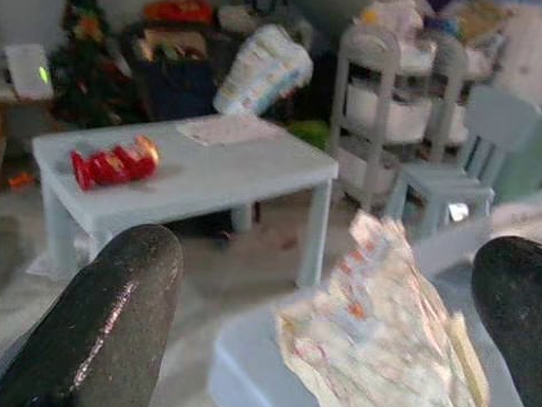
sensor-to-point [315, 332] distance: 0.281 m.
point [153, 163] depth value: 1.074 m.
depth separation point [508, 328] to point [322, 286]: 0.236 m.
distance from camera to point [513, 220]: 0.395 m.
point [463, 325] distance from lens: 0.251 m.
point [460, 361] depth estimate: 0.235 m.
